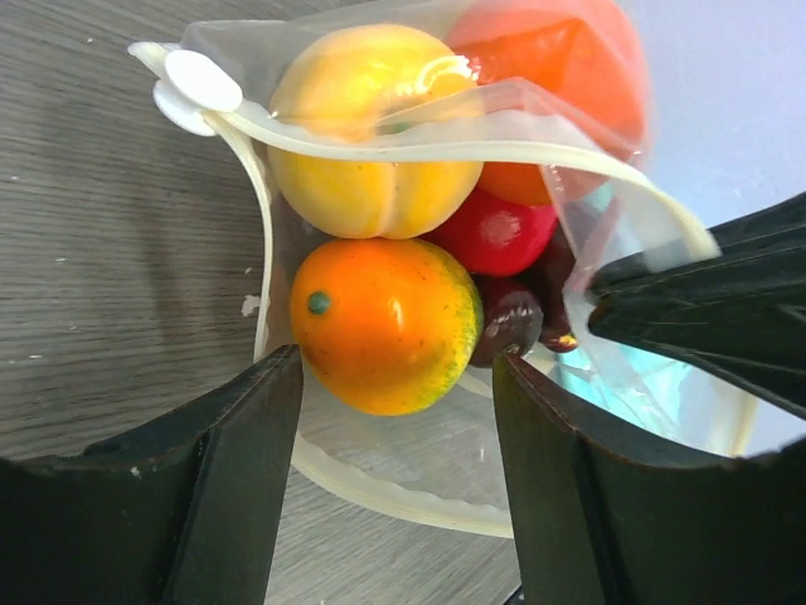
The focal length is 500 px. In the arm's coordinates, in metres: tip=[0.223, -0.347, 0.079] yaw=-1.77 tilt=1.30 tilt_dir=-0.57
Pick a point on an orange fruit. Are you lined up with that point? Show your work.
Orange fruit: pixel (378, 322)
Spot straight below the gripper: (395, 361)
Offset right in the image ≈ -0.014 m
Offset up in the image ≈ 0.009 m
Image right, in the arm's axes = (cos(yaw), sin(yaw)) = (cos(-1.77), sin(-1.77)) = (-0.198, -0.980)
Image up, in the arm's axes = (-sin(yaw), cos(yaw)) = (0.980, -0.198)
Move = offset right · image right + offset up · image up = -0.014 · (-0.198, -0.980) + 0.009 · (0.980, -0.198) = (0.012, 0.012) m
New position = tip + move = (0.223, -0.347) + (0.012, 0.012) = (0.235, -0.335) m
Length of the move = √(0.012² + 0.012²) = 0.017 m
Lined up (within 0.02 m)? 0.017 < 0.02, so yes
